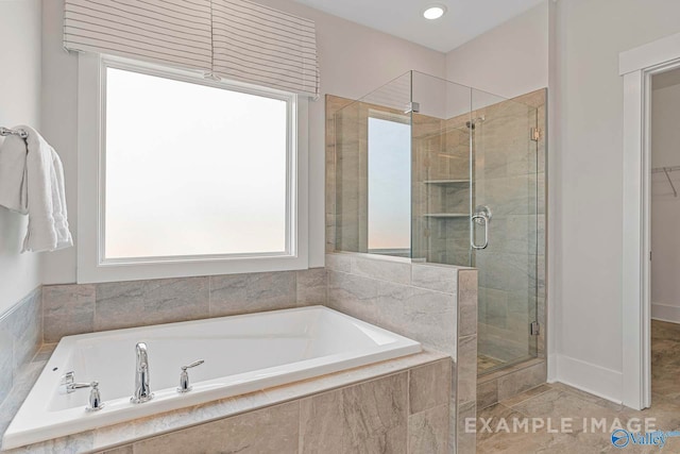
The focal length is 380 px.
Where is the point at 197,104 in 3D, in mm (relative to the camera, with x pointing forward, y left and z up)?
(2465, 918, 785)

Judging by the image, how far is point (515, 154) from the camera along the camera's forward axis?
2.78m

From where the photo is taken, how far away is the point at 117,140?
2.22m

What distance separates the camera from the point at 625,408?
7.57 ft

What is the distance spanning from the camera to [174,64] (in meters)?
2.23

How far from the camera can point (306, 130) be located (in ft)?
8.96

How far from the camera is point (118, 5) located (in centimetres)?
206

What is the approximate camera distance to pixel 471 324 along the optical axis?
1847mm

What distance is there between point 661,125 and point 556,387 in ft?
10.9

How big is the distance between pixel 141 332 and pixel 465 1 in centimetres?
296

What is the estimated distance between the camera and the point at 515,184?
2.77 meters

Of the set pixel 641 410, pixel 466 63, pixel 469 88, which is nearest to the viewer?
pixel 641 410

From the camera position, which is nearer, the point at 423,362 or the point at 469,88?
the point at 423,362

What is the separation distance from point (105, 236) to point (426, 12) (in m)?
2.62

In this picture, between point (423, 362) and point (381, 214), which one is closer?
point (423, 362)

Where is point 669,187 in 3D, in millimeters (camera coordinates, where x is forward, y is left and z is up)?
(4148, -3567, 425)

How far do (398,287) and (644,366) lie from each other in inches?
61.9

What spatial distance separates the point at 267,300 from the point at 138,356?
1269 millimetres

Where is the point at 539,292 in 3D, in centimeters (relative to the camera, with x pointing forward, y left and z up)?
(274, -142, -47)

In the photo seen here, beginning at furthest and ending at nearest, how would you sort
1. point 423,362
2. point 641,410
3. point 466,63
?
point 466,63 > point 641,410 > point 423,362

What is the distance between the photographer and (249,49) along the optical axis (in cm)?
245

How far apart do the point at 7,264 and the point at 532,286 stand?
116 inches
